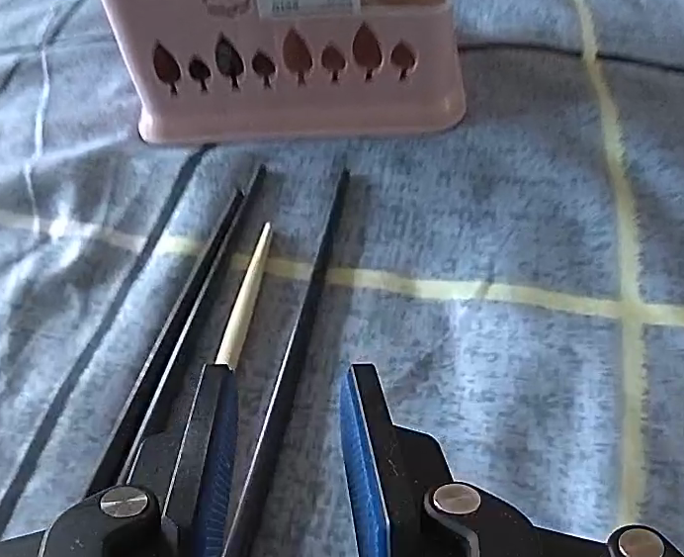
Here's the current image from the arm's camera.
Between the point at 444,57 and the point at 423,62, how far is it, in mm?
9 millimetres
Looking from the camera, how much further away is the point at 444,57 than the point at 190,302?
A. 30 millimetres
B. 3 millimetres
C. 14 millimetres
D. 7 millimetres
A
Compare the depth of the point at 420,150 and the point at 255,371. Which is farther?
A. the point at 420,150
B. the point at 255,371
A
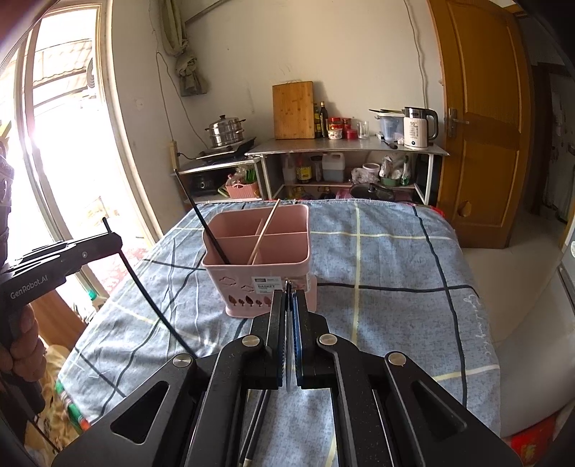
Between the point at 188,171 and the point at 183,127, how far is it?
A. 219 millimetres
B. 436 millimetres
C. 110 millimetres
B
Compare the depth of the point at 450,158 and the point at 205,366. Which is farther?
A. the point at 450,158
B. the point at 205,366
A
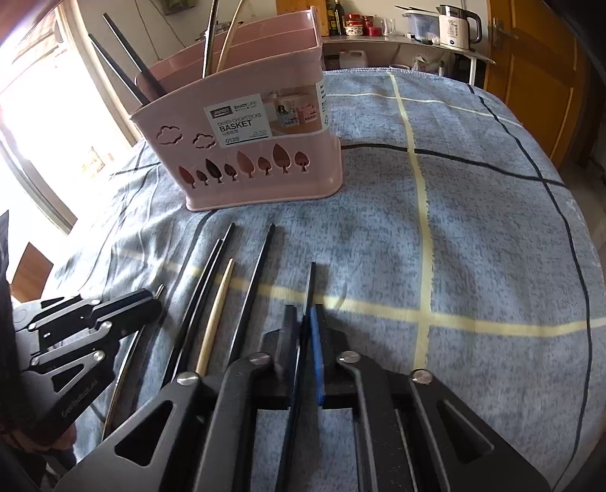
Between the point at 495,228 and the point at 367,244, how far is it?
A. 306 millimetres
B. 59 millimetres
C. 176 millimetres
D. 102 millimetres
D
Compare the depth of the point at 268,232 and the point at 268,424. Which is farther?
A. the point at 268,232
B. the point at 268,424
A
